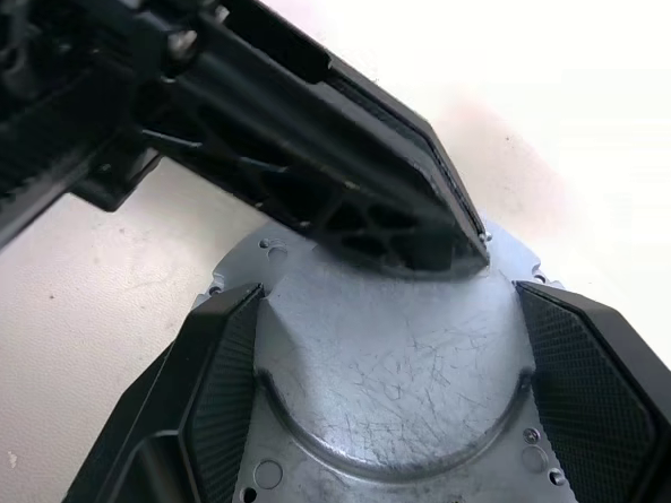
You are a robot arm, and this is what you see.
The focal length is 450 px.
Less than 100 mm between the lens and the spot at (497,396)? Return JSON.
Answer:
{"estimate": true}
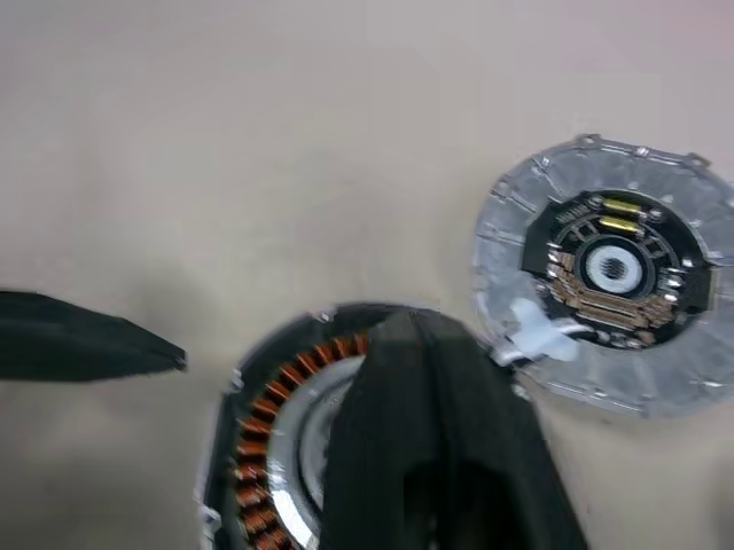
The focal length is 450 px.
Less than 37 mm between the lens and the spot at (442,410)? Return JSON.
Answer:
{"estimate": false}
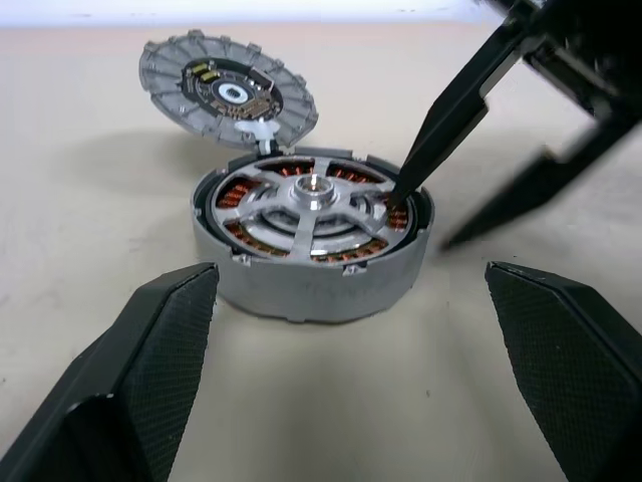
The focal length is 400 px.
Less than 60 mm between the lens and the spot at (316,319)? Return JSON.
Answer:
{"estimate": false}
